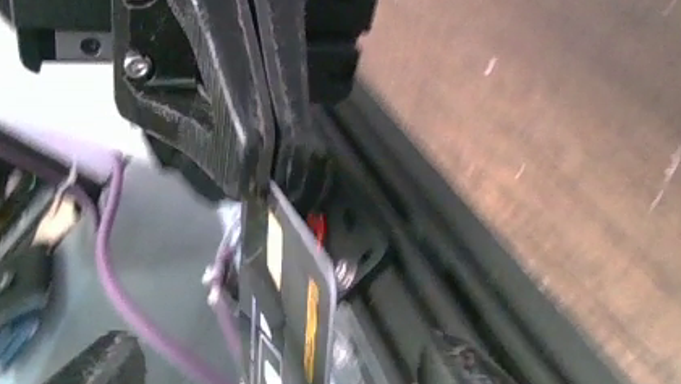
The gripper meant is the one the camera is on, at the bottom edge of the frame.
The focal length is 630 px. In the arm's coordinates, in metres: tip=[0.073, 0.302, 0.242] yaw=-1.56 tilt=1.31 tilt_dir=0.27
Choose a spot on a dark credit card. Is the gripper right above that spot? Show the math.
Dark credit card: pixel (287, 284)
Where the gripper would land: (305, 381)
Error right in the picture: about -0.001 m
Error up in the picture: about 0.016 m
Picture right, in the arm's axes = (cos(yaw), sin(yaw)) = (cos(-1.56), sin(-1.56)) = (0.011, -1.000)
Picture up, in the arm's axes = (-sin(yaw), cos(yaw)) = (1.000, 0.011)
Move = error right * picture right + error up * picture up = -0.001 * (0.011, -1.000) + 0.016 * (1.000, 0.011) = (0.016, 0.001) m
New position = tip + move = (0.073, 0.302) + (0.016, 0.001) = (0.089, 0.303) m
Distance to move = sqrt(0.016^2 + 0.001^2) = 0.016 m
Lined up (within 0.02 m)? 0.016 < 0.02, so yes
